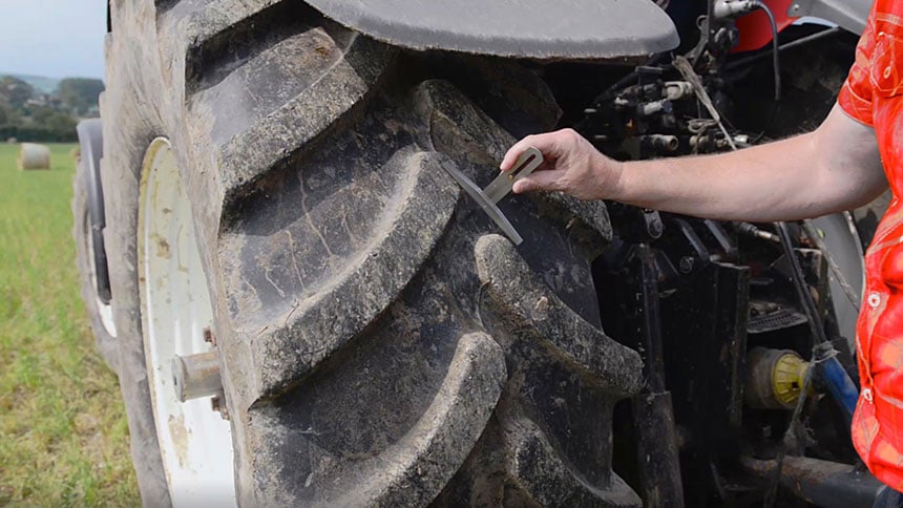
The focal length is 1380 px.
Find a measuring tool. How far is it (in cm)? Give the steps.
Position in the image: (499, 189)
Opposite edges: (480, 207), (540, 151)
Span in the image = sqrt((540 - 480)**2 + (207 - 151)**2) = 82 px
True span ~ 9.0 cm
Distance from the camera = focal length * true span / span in the image = 1380 * 9.0 / 82 = 151.5 cm
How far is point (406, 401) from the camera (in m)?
1.466
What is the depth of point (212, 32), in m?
1.550
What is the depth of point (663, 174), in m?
1.722
